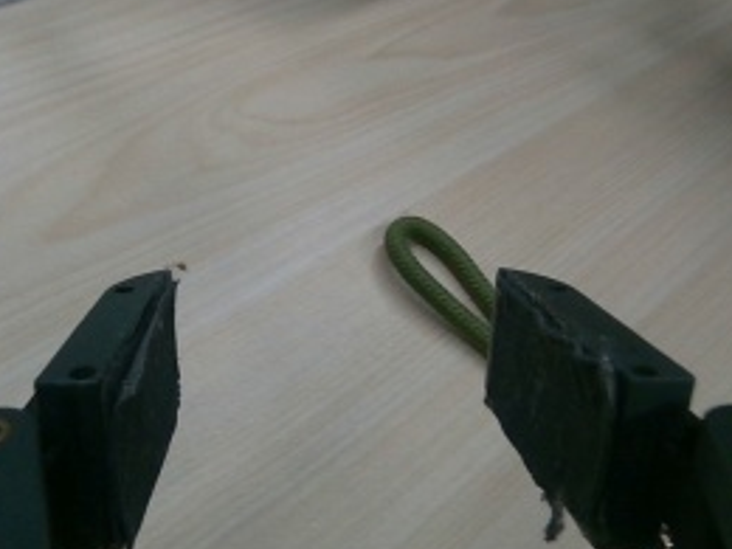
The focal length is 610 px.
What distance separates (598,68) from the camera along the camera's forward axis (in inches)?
12.10

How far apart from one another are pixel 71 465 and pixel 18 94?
191mm

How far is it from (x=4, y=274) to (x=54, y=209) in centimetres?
2.8

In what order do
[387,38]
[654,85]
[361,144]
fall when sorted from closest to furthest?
[361,144] → [387,38] → [654,85]

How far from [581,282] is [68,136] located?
190 millimetres

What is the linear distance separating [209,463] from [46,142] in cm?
12.5

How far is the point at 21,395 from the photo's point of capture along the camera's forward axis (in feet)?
0.506

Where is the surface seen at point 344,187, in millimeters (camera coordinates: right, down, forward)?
(-8, -32, 224)

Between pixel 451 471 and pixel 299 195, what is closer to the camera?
pixel 451 471

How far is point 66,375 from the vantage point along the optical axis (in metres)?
0.064

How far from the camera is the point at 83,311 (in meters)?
0.172

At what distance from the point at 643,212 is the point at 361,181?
117 mm

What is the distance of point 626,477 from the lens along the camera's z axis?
0.074 metres

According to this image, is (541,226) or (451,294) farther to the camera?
(541,226)

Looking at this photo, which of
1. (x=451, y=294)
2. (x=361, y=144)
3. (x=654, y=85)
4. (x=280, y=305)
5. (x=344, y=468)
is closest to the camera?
(x=344, y=468)

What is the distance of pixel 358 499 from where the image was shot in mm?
166

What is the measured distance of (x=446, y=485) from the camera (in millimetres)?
175

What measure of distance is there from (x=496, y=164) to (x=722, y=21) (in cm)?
20.6

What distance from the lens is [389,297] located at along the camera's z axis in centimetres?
20.4

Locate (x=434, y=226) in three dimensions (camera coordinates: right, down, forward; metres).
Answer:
(0.023, -0.016, 0.212)

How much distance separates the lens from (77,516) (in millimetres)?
66

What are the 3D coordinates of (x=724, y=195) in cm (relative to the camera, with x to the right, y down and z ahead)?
(15.1, -3.4, 27.9)

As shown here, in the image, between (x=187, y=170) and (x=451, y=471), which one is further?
(x=187, y=170)
